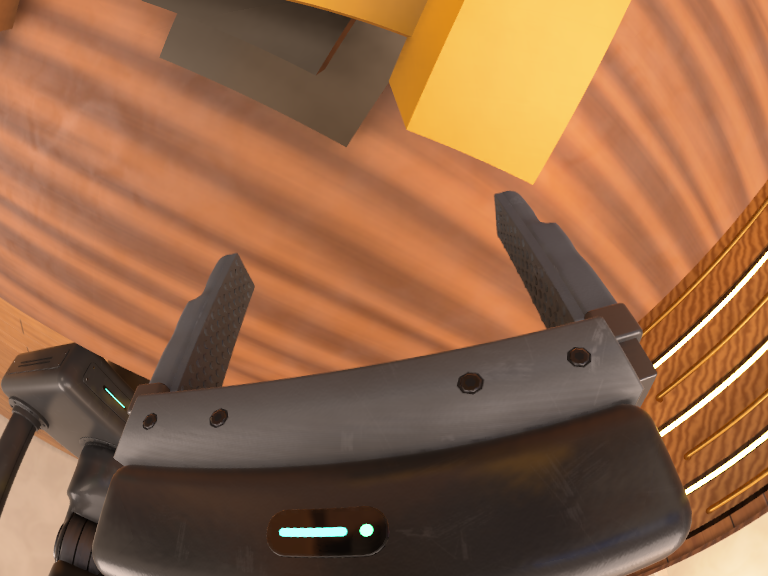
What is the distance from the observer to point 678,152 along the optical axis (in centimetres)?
22.4

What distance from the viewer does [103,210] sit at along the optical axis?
0.799ft

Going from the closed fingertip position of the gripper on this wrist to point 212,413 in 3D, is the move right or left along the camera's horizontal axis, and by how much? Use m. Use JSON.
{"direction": "left", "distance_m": 0.028}

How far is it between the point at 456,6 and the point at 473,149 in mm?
18

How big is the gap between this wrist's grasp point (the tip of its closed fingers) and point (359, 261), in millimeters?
134

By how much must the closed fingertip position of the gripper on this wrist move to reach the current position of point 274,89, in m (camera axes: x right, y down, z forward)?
(-0.053, -0.092, 0.028)

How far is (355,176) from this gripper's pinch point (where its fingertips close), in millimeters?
106

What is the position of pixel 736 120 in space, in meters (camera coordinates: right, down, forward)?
(0.313, -0.149, 0.197)

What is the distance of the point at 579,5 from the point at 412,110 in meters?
0.024

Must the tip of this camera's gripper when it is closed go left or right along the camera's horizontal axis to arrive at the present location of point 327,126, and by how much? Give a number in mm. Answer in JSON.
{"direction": "left", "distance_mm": 24}

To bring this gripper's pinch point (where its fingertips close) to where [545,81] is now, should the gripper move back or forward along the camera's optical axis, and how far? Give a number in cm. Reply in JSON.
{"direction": "back", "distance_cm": 11.7}

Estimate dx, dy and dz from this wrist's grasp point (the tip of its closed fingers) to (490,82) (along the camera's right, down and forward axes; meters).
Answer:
(0.020, -0.004, -0.117)

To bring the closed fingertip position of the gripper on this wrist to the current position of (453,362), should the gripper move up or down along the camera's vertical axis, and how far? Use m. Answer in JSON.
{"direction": "down", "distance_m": 0.033}

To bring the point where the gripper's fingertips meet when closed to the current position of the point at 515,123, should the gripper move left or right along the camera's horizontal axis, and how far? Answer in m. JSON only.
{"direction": "right", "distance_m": 0.024}

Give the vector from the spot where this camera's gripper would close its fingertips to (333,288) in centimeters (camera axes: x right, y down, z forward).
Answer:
(-3.4, 2.0, 15.0)

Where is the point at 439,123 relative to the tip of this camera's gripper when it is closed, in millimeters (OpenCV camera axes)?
(14, 1, -114)

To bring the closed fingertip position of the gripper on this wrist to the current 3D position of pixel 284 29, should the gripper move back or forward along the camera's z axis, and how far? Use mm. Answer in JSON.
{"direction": "back", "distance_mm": 61}

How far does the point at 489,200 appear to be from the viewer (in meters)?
0.256

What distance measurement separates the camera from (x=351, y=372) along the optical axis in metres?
0.070

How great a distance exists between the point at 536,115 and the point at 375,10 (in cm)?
4.6
